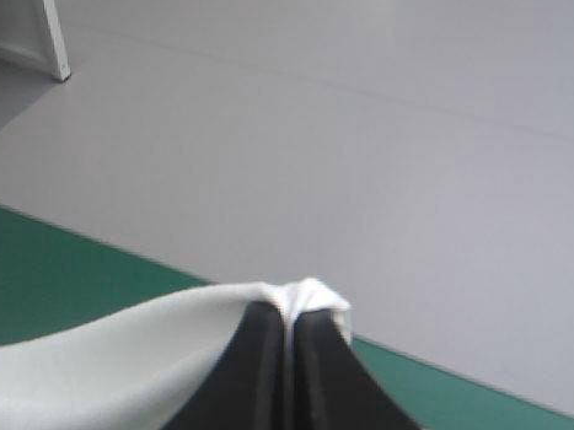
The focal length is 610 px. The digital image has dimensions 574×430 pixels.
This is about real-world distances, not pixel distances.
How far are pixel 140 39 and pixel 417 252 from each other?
161.9 cm

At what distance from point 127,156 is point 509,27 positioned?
180.3 cm

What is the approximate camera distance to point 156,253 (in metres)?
1.769

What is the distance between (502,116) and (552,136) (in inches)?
7.49

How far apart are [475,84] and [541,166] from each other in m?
0.516

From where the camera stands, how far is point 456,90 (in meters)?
2.373

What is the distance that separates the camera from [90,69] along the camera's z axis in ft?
8.168

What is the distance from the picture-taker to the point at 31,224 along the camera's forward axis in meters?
0.750

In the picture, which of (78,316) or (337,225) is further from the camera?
(337,225)

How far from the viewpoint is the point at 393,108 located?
228.3 cm

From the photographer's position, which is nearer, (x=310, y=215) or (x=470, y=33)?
(x=310, y=215)

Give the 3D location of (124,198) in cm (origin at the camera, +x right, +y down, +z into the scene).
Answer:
(-52.0, -5.4, 194.0)

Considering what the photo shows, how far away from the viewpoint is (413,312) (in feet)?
5.278

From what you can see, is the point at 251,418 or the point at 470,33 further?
the point at 470,33

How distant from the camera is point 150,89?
2383mm

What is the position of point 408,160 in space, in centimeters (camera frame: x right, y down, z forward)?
(41.3, -18.6, 206.3)

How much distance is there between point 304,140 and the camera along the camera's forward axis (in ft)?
7.028
